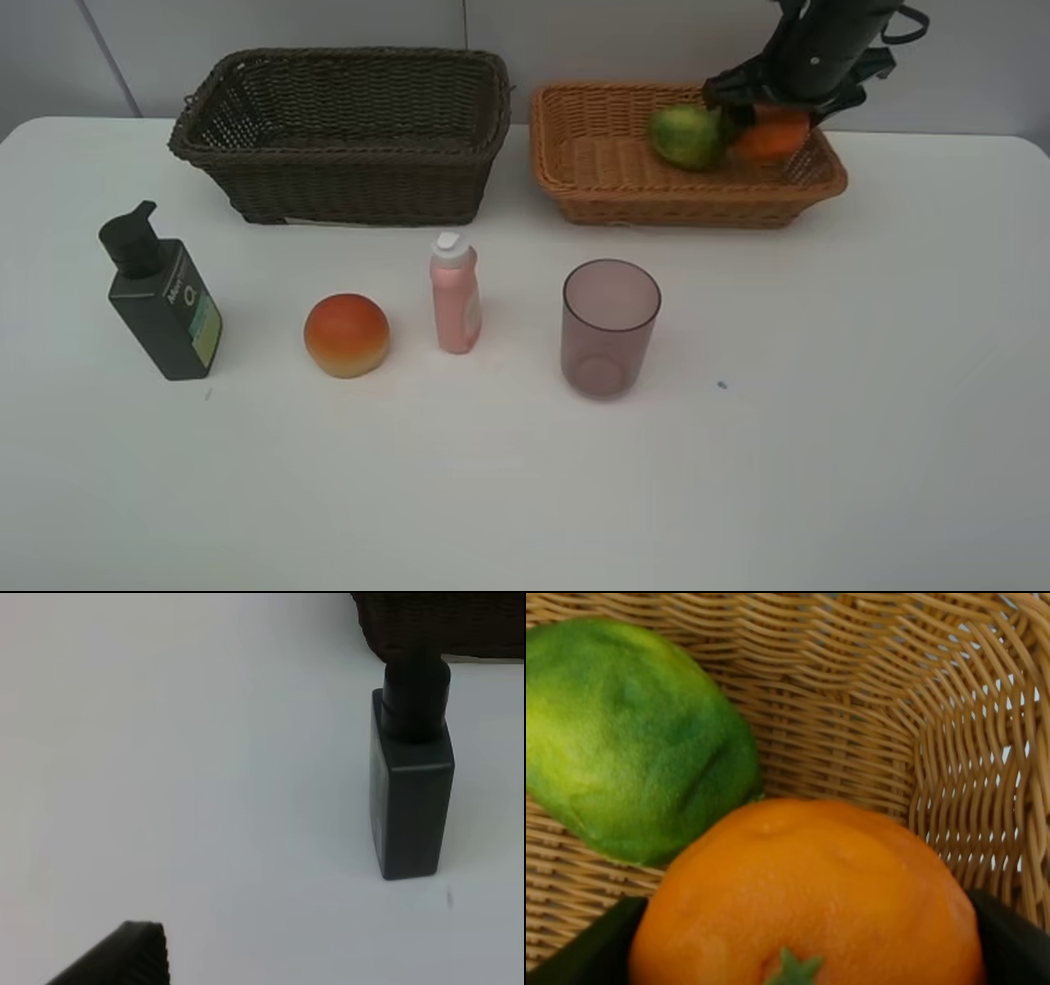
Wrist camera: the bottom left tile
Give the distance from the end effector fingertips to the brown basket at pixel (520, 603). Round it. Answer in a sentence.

The Euclidean distance from the gripper fingertips to the brown basket at pixel (520, 603) is 0.42 metres.

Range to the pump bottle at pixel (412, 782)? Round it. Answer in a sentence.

The z-distance from the camera to the pump bottle at pixel (412, 782) is 0.35 metres.

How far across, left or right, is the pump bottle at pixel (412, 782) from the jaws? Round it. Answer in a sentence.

The lateral shift required before the jaws line up with the pump bottle at pixel (412, 782) is 0.02 metres to the right.

